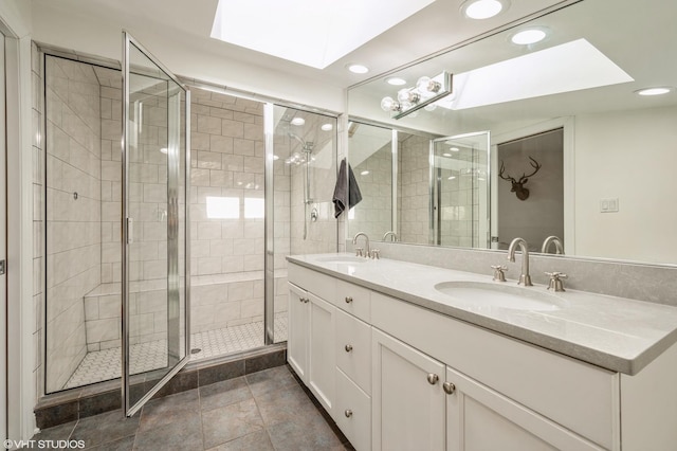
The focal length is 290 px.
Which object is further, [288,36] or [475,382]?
[288,36]

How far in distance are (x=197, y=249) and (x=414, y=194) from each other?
2.51 m

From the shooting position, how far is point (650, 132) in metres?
1.03

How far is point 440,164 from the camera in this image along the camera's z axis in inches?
68.9

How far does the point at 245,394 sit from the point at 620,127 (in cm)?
237

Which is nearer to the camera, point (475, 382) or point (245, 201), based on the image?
point (475, 382)

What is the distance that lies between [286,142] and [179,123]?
2.71 feet

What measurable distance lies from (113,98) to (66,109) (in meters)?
0.72

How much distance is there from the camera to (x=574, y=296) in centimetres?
103

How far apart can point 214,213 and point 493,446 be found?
10.7ft

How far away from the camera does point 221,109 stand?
3.27 metres

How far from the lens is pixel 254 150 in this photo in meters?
3.52

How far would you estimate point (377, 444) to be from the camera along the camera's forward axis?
1.18 meters

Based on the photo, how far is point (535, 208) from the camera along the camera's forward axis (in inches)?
52.2

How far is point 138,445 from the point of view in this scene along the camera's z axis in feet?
4.80

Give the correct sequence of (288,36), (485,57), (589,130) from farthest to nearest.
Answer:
(288,36) > (485,57) > (589,130)

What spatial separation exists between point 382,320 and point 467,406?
0.41m

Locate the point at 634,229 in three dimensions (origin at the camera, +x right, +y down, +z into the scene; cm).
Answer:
(107, 1, 105)

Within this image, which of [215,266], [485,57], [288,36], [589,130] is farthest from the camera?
[215,266]

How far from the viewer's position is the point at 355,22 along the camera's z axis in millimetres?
1803

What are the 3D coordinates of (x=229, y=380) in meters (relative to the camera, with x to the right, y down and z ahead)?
(-0.78, 1.10, 2.05)

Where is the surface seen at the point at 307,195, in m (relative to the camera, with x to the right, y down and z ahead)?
(-0.30, -0.29, 2.83)
